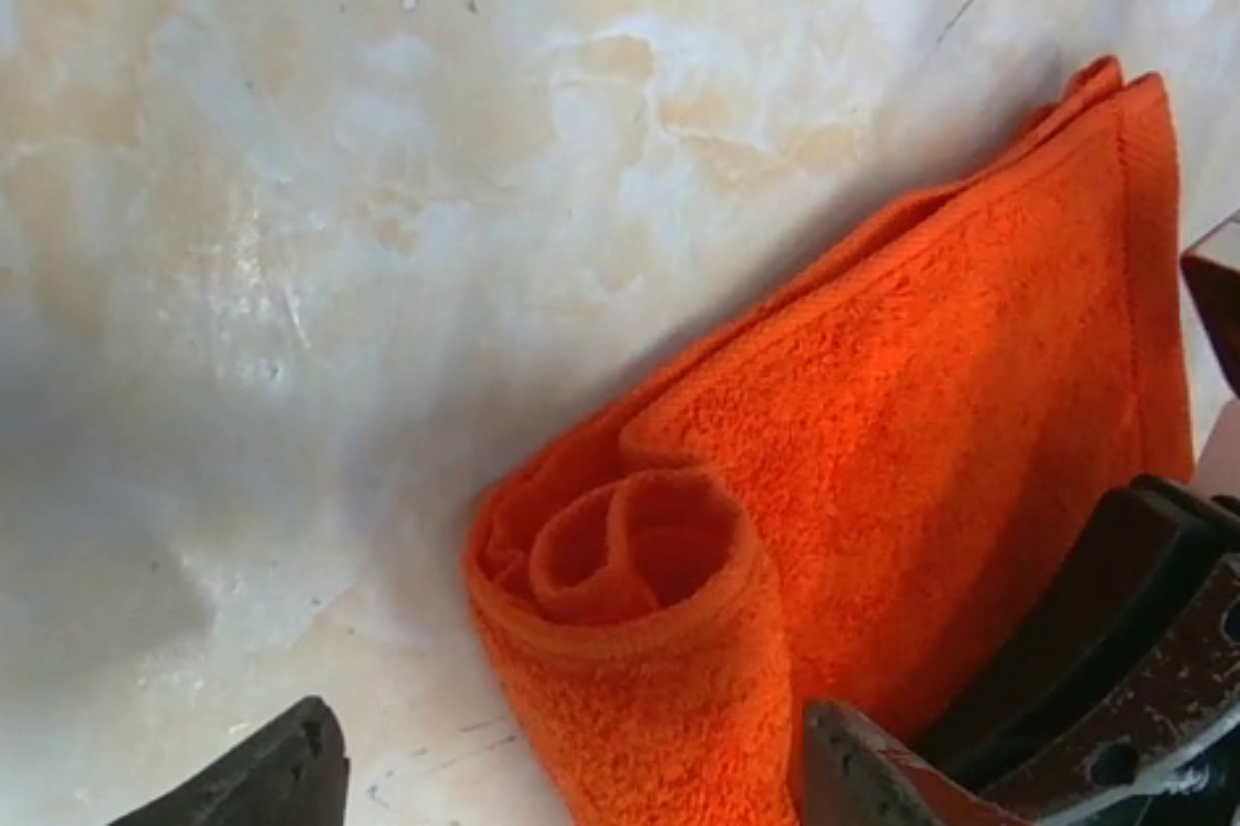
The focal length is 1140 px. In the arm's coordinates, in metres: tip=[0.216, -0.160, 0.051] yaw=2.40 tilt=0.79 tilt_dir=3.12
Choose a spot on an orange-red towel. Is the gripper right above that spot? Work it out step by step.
Orange-red towel: at (887, 496)
Where the gripper would land: (405, 621)
Error right in the picture ≈ 0.103 m
Error up in the picture ≈ 0.005 m
Picture right, in the arm's axes = (cos(yaw), sin(yaw)) = (cos(2.40), sin(2.40)) = (-0.737, 0.675)
Picture up, in the arm's axes = (-sin(yaw), cos(yaw)) = (-0.675, -0.737)
Move = error right * picture right + error up * picture up = 0.103 * (-0.737, 0.675) + 0.005 * (-0.675, -0.737) = (-0.079, 0.066) m
Goal = tip + move = (0.216, -0.160) + (-0.079, 0.066) = (0.137, -0.094) m
Distance to move = sqrt((-0.079)^2 + 0.066^2) = 0.103 m
Lined up (within 0.02 m)? 0.103 >= 0.02, so no
